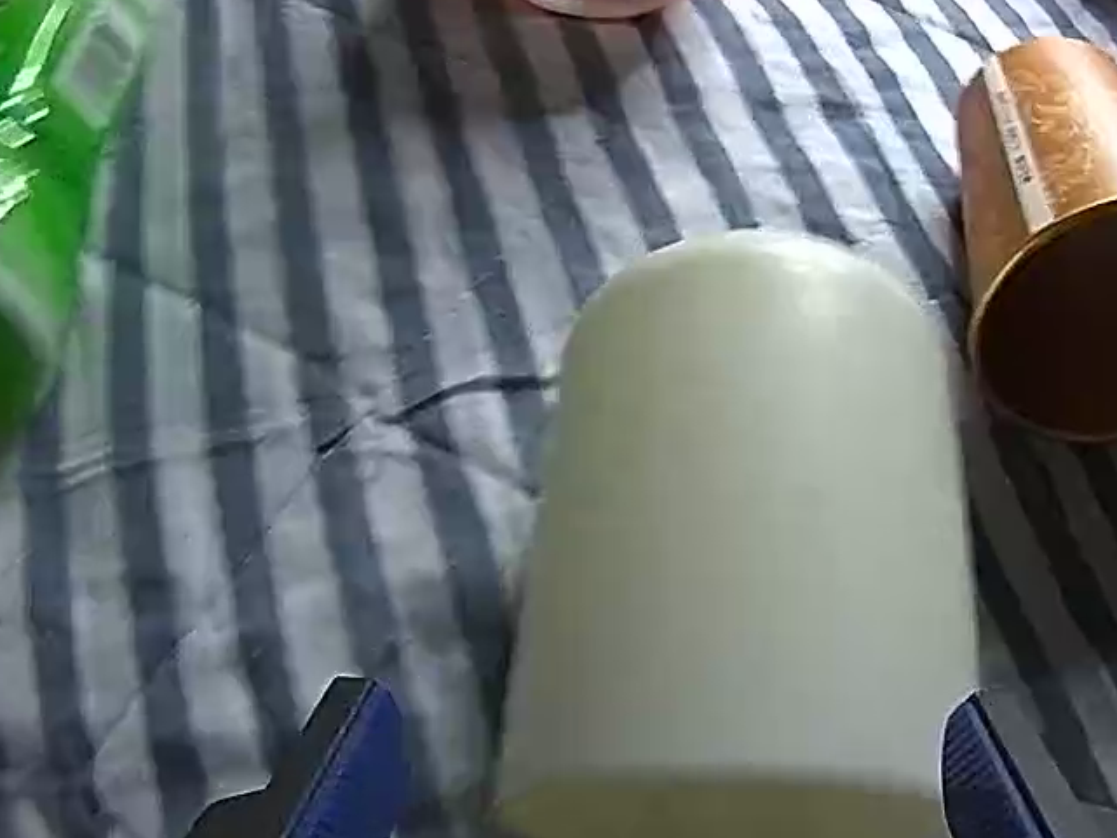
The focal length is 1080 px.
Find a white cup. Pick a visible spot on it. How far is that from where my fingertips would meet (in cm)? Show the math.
Where the fingertips would meet: at (673, 695), depth ≈ 13.1 cm
White cup: at (751, 624), depth ≈ 13.6 cm
Ahead = object depth - fingertip depth = 13.6 - 13.1 = 0.5 cm
Right of the fingertips ≈ 1.0 cm
Down from the fingertips ≈ -0.8 cm
Straight-line distance = √(ahead² + right² + down²) = √(0.5² + 1.0² + (-0.8)²) = 1.4 cm
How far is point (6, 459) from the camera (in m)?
0.201
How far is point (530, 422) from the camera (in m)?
0.229
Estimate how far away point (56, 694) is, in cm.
17.8
